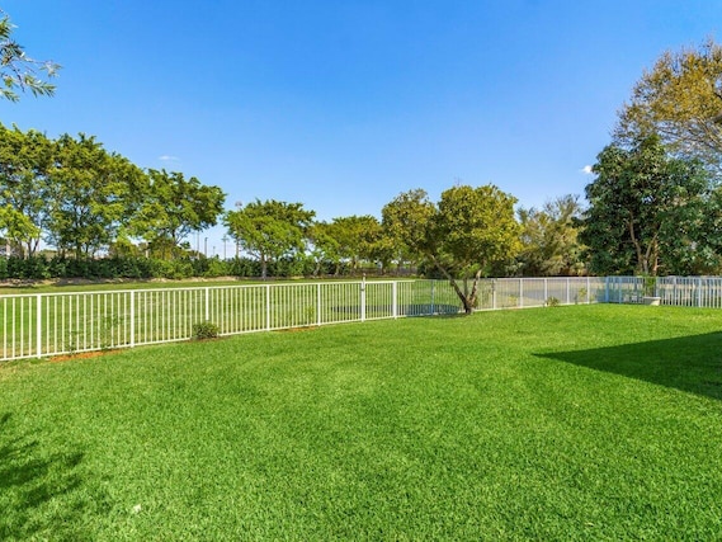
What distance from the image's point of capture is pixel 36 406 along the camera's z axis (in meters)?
3.62

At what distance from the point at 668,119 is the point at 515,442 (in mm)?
14836

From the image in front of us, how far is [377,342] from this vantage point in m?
6.75

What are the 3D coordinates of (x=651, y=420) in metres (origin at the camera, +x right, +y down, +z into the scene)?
(2.40, 1.24, 3.01)

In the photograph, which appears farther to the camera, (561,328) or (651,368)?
(561,328)

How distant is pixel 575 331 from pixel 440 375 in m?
4.49

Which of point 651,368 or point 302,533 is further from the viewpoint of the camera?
point 651,368

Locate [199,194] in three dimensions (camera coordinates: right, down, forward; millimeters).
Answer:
(-14611, -6886, 32194)

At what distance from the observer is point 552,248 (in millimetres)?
23527

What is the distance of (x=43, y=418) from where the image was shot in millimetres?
3348

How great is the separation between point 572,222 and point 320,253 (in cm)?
2331

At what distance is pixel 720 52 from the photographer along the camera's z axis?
438 inches

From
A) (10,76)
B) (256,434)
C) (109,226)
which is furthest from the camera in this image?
(109,226)

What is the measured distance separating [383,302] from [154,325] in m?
6.01

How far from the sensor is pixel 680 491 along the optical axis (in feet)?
6.82

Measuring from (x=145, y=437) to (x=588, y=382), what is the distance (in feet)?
14.5

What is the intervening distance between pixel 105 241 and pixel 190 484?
28.9 m

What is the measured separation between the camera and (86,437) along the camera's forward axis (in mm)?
2959

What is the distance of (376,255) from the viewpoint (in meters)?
10.8

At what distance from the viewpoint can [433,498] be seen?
83.0 inches

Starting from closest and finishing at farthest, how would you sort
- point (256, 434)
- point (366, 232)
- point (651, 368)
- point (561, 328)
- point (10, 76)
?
point (10, 76) < point (256, 434) < point (651, 368) < point (561, 328) < point (366, 232)

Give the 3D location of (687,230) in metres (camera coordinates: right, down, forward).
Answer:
(12.44, -1.55, 13.91)

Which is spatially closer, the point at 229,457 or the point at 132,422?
the point at 229,457
